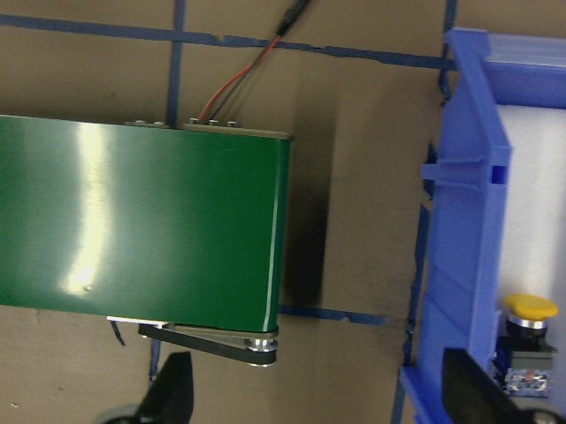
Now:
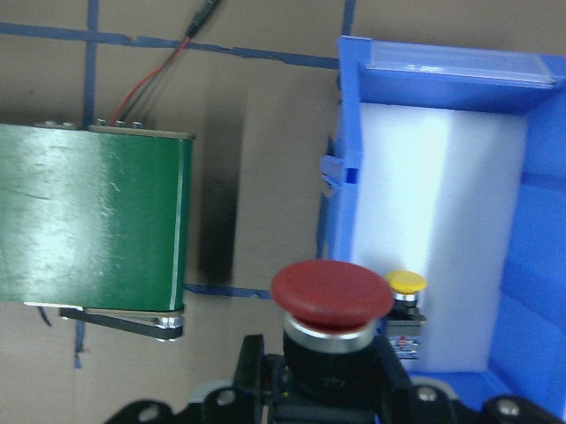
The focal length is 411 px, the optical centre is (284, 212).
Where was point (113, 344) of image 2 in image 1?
hidden
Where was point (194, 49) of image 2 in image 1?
[284, 49]
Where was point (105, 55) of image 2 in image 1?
[191, 55]
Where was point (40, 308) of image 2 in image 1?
[115, 326]
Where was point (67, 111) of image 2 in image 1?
[150, 113]
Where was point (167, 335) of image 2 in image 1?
[259, 359]
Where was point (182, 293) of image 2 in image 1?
[276, 313]
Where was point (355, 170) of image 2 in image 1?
[503, 169]
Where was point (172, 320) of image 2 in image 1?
[264, 342]
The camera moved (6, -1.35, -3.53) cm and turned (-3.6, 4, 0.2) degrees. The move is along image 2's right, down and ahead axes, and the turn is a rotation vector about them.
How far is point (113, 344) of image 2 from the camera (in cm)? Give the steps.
Same point in image 1: hidden, so can't triangulate
Depth ≈ 43.7 cm
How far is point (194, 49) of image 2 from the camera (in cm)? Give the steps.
Same point in image 1: (284, 49)
Lens distortion: small
Corrected for the turn = (284, 49) rotated by (3.6, -4, -0.2) degrees = (254, 18)
Disparity in x = 254 - 194 = 60 px
Pixels from centre = 254 - 284 = -30 px
Depth = (focal length * move right - pixels from centre * move ahead) / disparity = (411 * 6 - (-30) * (-3.53)) / 60 = (2466 - 105.9) / 60 = 2360.1 / 60 = 39.3 cm
